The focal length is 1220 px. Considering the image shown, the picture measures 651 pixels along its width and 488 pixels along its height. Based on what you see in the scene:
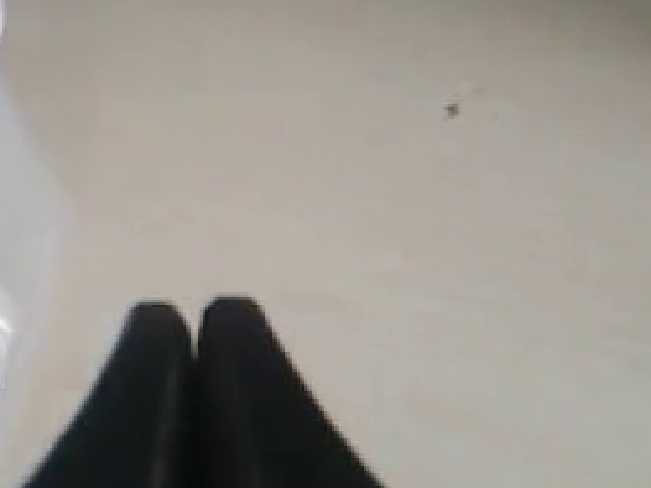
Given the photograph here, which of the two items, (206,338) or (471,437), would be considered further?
(471,437)

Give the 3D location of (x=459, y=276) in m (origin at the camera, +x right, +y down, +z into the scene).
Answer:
(0.023, 0.005, 0.223)

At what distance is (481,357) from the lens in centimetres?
21.5

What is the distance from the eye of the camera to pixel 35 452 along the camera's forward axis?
223 millimetres

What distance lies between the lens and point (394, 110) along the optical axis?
0.24 m

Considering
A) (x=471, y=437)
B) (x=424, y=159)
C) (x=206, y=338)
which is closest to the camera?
(x=206, y=338)

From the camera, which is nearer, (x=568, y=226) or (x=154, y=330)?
(x=154, y=330)

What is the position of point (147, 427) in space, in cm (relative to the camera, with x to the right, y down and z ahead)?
(-1.3, 1.3, 9.2)

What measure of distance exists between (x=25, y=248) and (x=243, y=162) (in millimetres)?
47

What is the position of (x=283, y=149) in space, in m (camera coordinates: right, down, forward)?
(-0.008, -0.019, 0.246)

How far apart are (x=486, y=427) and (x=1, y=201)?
0.301 ft

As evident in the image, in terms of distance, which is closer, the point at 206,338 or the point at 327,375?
the point at 206,338

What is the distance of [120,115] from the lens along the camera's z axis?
26.0 cm

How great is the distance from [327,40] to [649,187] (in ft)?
0.24

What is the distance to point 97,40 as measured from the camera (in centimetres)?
27.2

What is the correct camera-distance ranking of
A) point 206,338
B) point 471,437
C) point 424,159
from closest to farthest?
point 206,338
point 471,437
point 424,159

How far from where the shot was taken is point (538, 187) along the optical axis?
22.9 centimetres

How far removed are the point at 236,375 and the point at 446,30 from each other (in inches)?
6.46

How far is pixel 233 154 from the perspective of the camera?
248 millimetres

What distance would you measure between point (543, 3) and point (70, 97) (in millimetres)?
103

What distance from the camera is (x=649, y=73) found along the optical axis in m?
0.24

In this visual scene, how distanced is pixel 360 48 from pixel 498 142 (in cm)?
3.8

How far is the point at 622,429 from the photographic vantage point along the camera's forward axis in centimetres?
20.4
